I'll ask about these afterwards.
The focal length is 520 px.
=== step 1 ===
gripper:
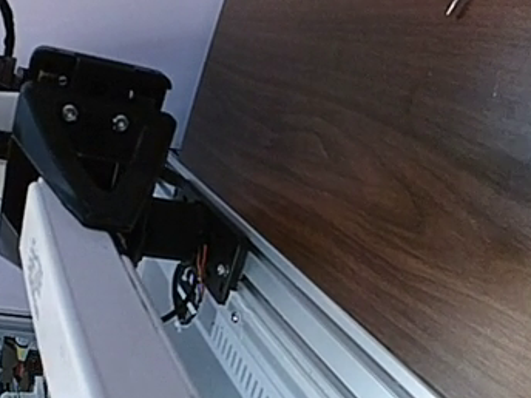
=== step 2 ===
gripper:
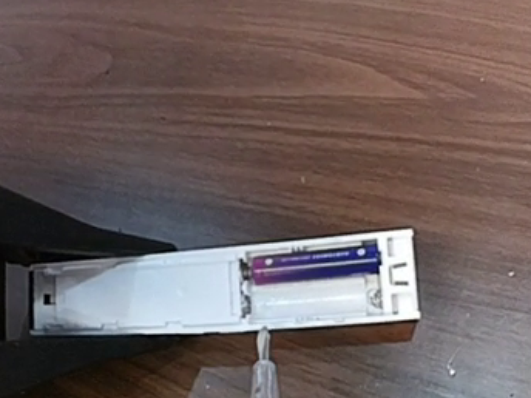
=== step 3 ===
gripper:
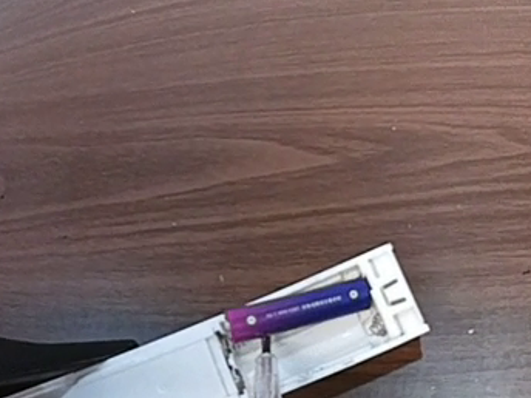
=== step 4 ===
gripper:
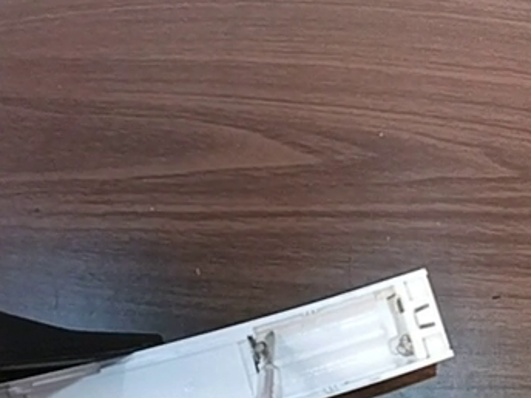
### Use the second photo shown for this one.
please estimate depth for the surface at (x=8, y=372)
14.8 cm

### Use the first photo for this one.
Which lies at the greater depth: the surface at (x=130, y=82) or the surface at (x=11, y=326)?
The surface at (x=11, y=326)

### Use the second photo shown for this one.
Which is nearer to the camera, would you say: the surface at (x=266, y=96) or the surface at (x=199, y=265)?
The surface at (x=199, y=265)

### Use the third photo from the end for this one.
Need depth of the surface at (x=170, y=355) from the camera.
19.7 cm

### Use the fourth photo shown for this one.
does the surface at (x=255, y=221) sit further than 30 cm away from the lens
No

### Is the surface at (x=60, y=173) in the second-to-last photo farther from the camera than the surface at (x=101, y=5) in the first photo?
No

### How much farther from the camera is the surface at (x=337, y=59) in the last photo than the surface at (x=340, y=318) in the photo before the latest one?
9.6 cm

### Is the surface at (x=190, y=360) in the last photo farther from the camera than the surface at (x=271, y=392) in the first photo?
No

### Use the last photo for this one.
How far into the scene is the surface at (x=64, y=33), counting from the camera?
28.9 cm

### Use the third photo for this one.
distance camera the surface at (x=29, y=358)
13.9 cm

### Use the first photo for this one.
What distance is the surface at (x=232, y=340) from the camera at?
46.6 cm

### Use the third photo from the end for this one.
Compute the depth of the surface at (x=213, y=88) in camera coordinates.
26.2 cm

